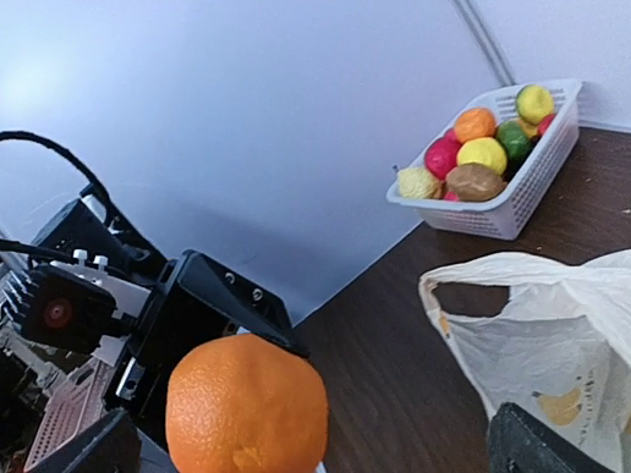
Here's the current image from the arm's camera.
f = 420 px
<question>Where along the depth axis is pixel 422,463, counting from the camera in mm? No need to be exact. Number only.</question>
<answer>400</answer>
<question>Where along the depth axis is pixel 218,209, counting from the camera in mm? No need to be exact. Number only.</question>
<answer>731</answer>
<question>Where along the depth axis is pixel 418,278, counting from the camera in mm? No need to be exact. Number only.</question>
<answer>661</answer>
